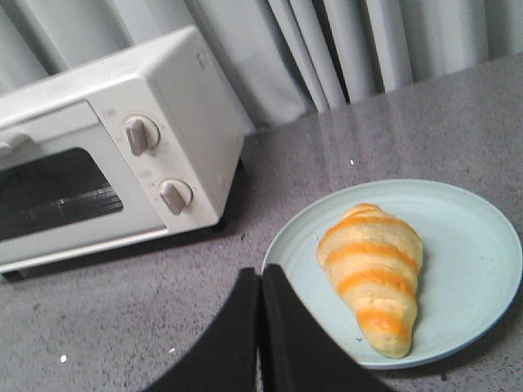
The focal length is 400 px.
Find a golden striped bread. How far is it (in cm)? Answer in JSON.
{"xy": [369, 255], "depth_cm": 30.0}
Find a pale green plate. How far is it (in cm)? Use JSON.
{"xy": [471, 273], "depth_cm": 30.6}
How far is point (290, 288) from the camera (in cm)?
9.7
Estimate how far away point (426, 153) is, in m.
0.465
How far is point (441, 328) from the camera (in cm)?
27.8
